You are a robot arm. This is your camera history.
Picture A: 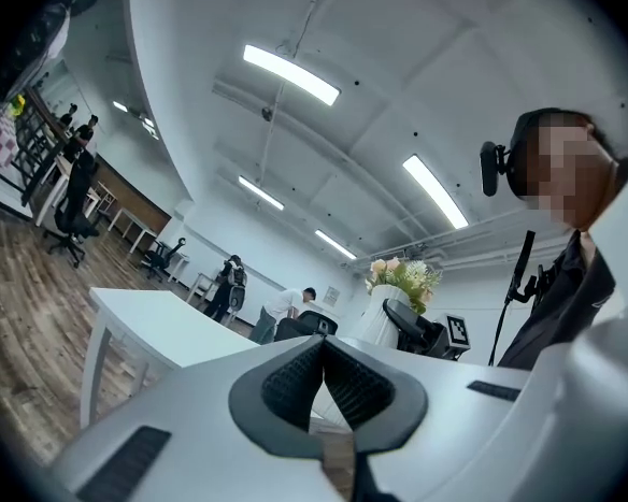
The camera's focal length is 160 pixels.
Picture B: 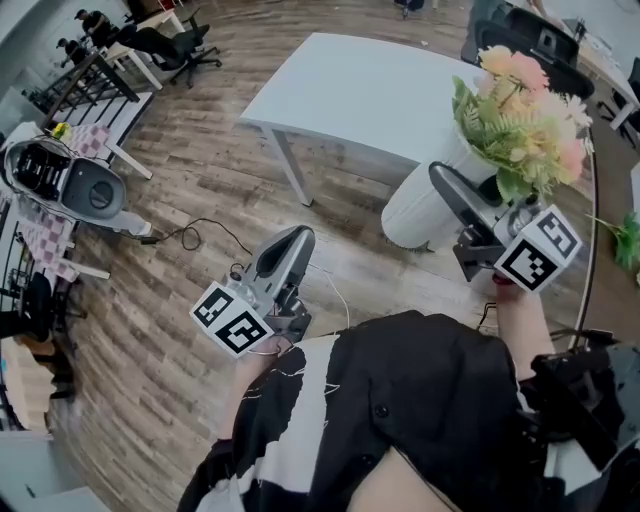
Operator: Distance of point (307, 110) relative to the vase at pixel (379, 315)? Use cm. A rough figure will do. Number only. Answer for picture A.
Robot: 315
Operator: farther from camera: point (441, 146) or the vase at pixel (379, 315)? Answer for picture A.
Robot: point (441, 146)
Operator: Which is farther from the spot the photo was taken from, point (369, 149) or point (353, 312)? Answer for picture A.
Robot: point (353, 312)
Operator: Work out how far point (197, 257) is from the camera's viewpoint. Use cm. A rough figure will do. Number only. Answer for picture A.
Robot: 405
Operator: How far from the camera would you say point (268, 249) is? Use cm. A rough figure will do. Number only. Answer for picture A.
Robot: 481
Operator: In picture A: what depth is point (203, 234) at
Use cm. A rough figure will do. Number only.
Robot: 422
